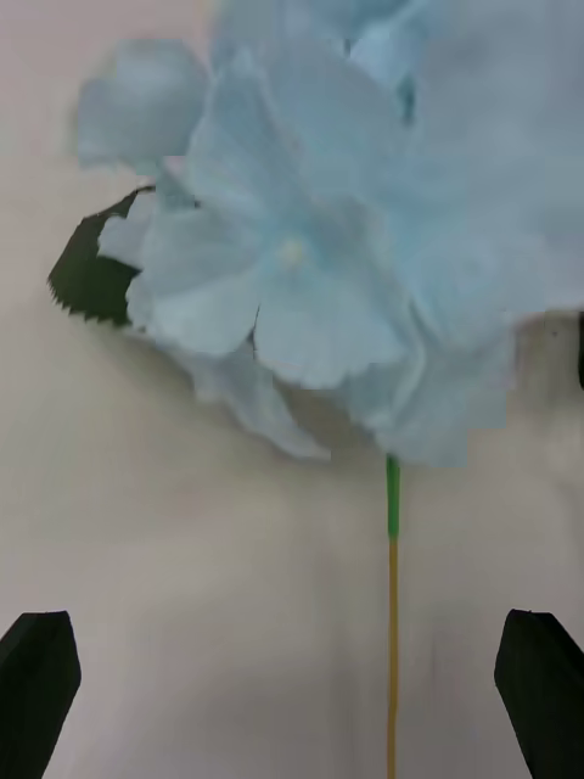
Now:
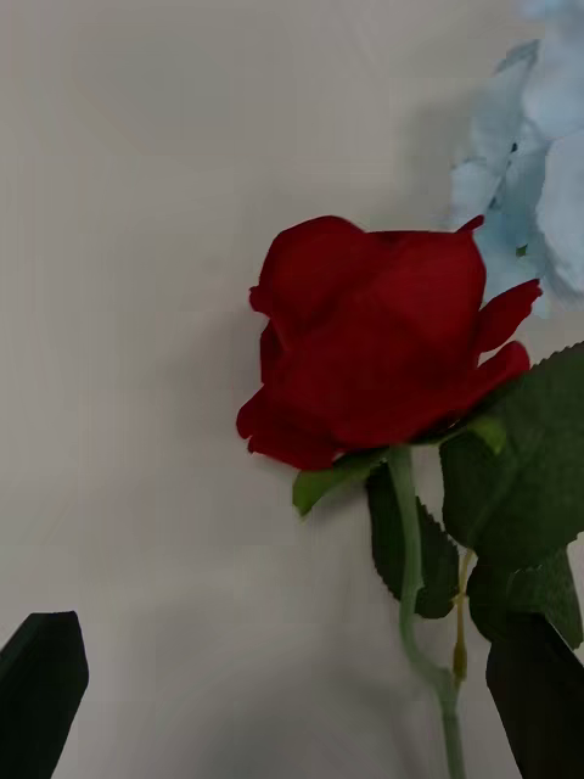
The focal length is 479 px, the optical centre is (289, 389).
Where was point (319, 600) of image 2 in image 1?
[544, 407]
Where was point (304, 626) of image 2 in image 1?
[530, 424]
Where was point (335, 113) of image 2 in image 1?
out of view
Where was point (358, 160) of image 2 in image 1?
out of view
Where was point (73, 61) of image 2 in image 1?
out of view
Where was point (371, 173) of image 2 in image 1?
out of view
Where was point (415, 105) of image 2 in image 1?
out of view
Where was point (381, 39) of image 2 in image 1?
out of view
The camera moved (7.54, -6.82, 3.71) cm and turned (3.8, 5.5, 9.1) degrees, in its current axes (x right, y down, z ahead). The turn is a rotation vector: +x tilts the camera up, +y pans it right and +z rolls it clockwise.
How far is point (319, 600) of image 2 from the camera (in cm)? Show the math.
Match in image 1: (544, 407)
Lens distortion: small
Without the rotation = (544, 407) rotated by (-3.8, -5.5, -9.1) degrees = (490, 402)
Parallax in y = 402 - 600 = -198 px
Pixels from centre = 402 - 389 = 13 px
Depth = (focal length · move down - pixels from centre · move ahead) / parallax = (479 · (-6.82) - 13 · 3.71) / (-198) = (-3266.78 - 48.23) / (-198) = -3315.01 / (-198) = 16.7 cm
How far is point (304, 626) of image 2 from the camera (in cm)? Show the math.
Match in image 1: (530, 424)
Lens distortion: small
Without the rotation = (530, 424) rotated by (-3.8, -5.5, -9.1) degrees = (481, 420)
Parallax in y = 420 - 626 = -206 px
Pixels from centre = 420 - 389 = 31 px
Depth = (focal length · move down - pixels from centre · move ahead) / parallax = (479 · (-6.82) - 31 · 3.71) / (-206) = (-3266.78 - 115.01) / (-206) = -3381.79 / (-206) = 16.4 cm
